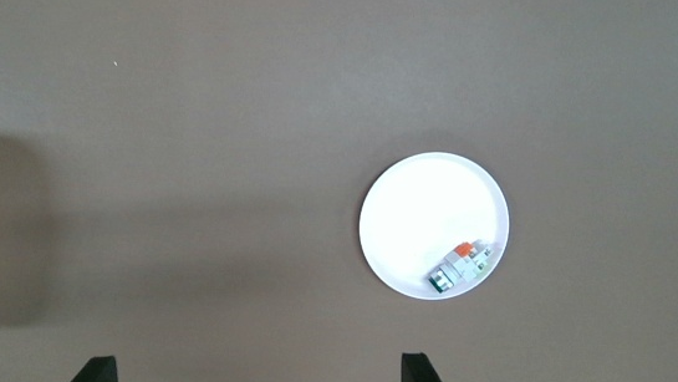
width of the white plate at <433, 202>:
18.4 cm
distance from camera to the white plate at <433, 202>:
60.5 cm
